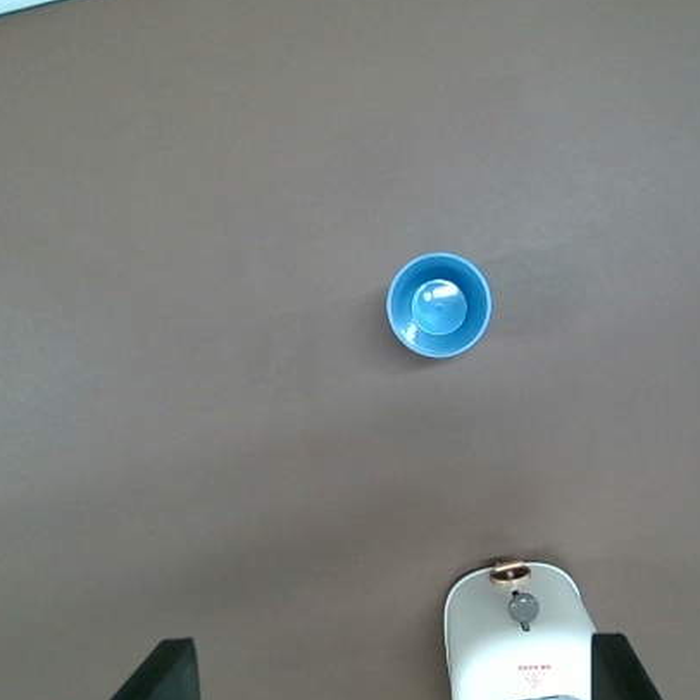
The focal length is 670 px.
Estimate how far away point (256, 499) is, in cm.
66.0
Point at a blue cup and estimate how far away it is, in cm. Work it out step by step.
Location: (440, 297)
Opposite edges: (415, 352), (461, 259)
Span in the image = √((461 − 415)² + (352 − 259)²) = 104 px
Actual span ≈ 9.1 cm
Depth = focal length × actual span / span in the image = 670 × 9.1 / 104 = 58.6 cm
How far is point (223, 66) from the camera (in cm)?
60.5
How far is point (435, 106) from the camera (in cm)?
60.7
